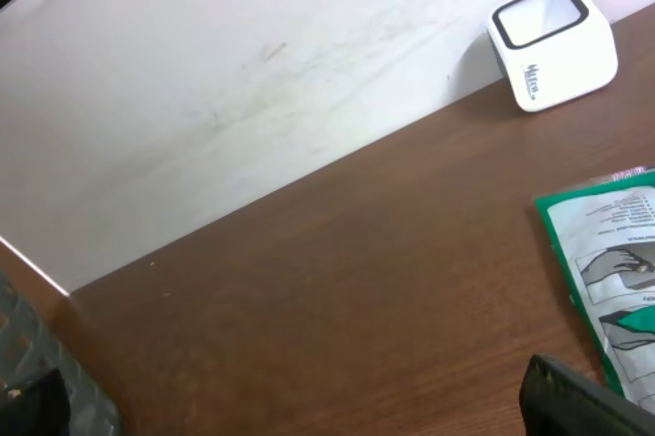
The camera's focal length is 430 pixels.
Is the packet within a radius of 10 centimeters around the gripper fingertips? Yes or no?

no

